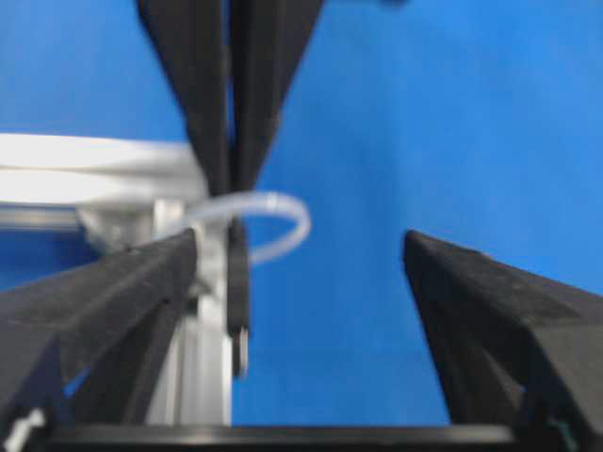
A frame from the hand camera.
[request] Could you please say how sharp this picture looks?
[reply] Quite blurry and soft overall.
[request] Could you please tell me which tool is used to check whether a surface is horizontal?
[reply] A spirit level.
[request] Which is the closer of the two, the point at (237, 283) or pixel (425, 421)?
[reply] the point at (237, 283)
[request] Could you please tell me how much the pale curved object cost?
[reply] I can't tell its price from a photo.
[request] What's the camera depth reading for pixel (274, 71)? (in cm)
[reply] 17.3 centimeters
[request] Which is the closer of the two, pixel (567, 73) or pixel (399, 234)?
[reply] pixel (399, 234)
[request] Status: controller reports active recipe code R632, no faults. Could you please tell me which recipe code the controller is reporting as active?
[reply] R632
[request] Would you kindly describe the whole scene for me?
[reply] Dark, blurry gripper-like parts reach in from the lower corners, and another dark pronged shape comes down from the top. A pale, curved, loop-like object is near the middle, with white and silvery bars on the left. The background is mostly plain blue.
